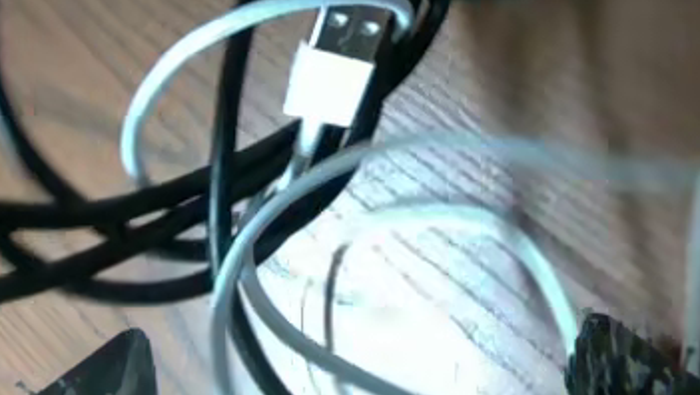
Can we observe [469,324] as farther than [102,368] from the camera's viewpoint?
Yes

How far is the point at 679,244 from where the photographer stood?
166 millimetres

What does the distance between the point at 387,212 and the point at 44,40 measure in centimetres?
15.4

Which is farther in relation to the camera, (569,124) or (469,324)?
(469,324)

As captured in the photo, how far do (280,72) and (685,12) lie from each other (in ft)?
0.382

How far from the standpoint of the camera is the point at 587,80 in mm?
169

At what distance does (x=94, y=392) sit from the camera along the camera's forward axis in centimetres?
8.2

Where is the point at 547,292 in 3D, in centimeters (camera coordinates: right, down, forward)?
(5.5, 2.6, 18.2)

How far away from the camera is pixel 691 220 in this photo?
16.4cm

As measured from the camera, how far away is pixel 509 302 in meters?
0.187

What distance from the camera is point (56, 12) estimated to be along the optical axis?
0.242 meters

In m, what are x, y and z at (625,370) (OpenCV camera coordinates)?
(0.038, 0.024, 0.090)

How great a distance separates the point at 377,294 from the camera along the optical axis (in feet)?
0.670

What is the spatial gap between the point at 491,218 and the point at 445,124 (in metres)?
0.030

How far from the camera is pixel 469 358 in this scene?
19.5 cm

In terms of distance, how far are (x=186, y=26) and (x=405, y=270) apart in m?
0.110

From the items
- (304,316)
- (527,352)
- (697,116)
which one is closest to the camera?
(697,116)
